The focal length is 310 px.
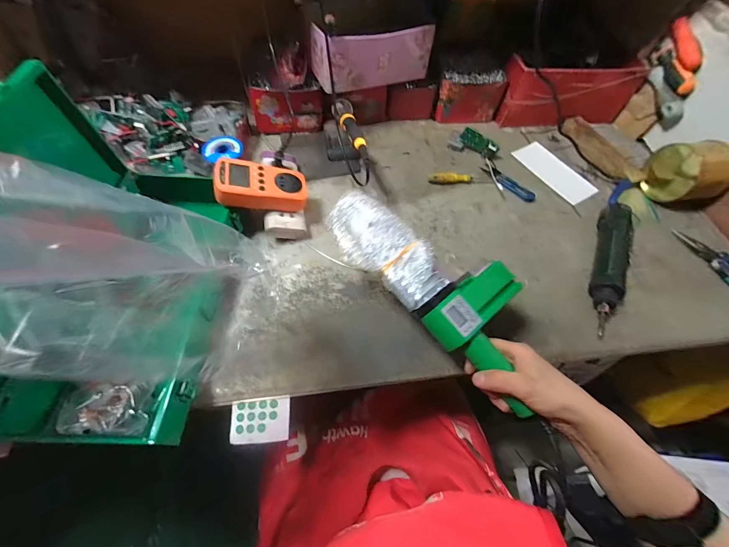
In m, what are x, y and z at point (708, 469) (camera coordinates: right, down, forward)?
(0.734, 0.417, 0.663)

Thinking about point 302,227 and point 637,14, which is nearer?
point 302,227

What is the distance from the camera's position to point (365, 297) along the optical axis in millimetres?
458

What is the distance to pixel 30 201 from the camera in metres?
0.14

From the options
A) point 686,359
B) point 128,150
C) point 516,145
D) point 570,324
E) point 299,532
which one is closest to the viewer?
point 299,532

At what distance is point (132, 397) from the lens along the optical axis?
1.126 ft

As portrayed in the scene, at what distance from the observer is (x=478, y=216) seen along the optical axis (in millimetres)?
536

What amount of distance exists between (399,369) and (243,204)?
1.029ft

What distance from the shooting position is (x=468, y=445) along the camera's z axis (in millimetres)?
529

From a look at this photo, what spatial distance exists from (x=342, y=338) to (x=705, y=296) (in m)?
0.59

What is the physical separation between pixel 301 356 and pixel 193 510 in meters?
0.90

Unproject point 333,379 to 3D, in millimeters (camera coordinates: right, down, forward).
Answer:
(-39, 135, 397)

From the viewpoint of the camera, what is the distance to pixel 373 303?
1.490 feet

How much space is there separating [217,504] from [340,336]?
89.7 centimetres

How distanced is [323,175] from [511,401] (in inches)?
18.33

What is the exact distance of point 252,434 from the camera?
37.2 centimetres

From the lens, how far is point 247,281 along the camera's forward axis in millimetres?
461

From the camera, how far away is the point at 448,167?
0.59 m

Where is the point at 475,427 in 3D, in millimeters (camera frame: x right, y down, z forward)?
(210, 291, 590)

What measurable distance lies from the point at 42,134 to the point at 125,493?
0.98m

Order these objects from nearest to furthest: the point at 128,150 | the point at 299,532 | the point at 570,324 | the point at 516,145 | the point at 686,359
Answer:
the point at 299,532, the point at 570,324, the point at 128,150, the point at 516,145, the point at 686,359

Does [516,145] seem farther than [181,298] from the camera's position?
Yes
